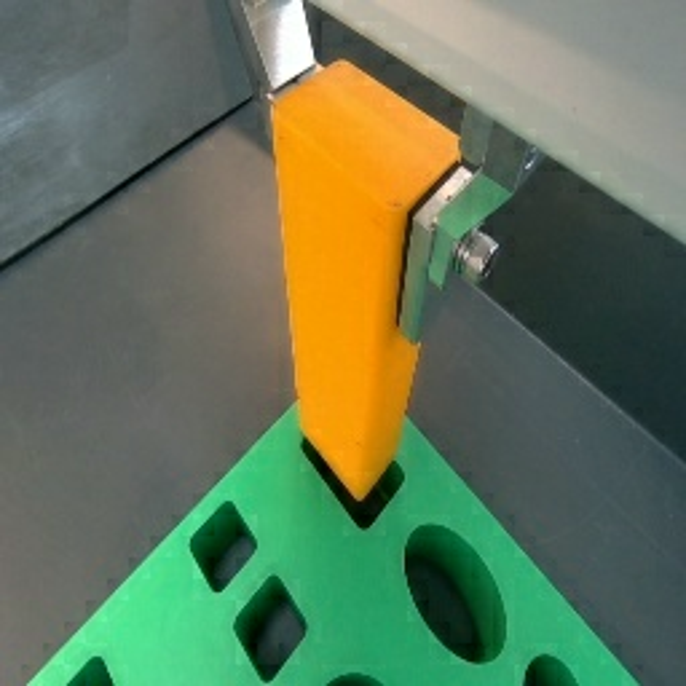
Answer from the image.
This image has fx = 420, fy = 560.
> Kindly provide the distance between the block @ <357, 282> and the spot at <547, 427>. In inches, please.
~9.3 in
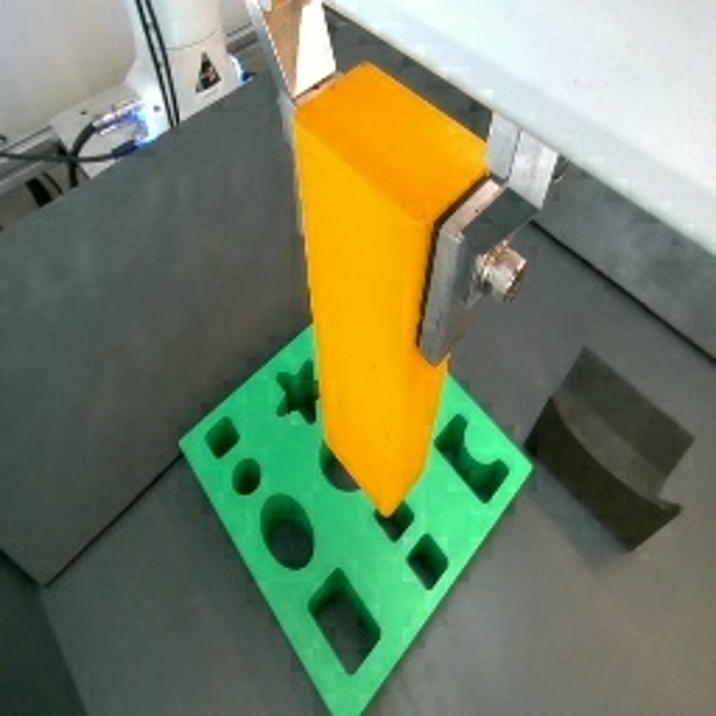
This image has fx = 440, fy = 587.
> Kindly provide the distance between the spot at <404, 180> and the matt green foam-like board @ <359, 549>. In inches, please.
~11.3 in
